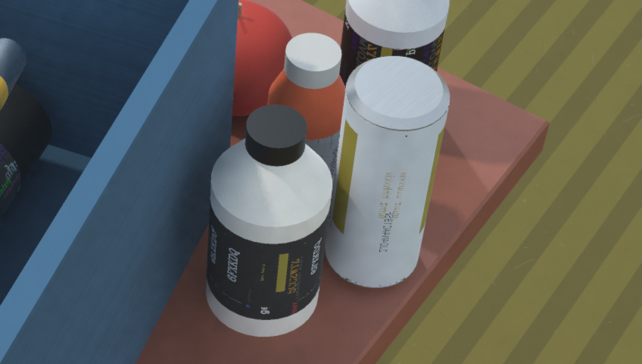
- At what distance from the camera does the bottle @ (267, 226) appear? No need to be exact. Write numbers in words.
- Seventy-eight centimetres.
- How far apart are the bottle @ (267, 226) and the surface at (134, 65) in real space, point to point? No need to be exact. Write numbers in words.
- Fourteen centimetres.
- The can @ (384, 170) — depth? No need to be exact. Write numbers in words.
- Eighty centimetres.
- From the camera, how far is the surface at (353, 239)? No need to be exact. Write numbers in words.
- Eighty-four centimetres.
